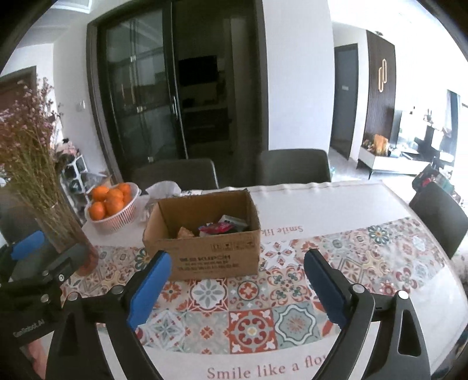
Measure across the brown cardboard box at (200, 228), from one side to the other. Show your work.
Physical span ≈ 20.1 cm
Opposite edges: (198, 195), (205, 278)
Apparent span = sqrt((205 - 198)^2 + (278 - 195)^2) = 83 px
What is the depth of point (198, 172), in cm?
72.3
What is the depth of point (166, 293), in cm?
37.4
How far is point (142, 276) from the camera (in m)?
0.08
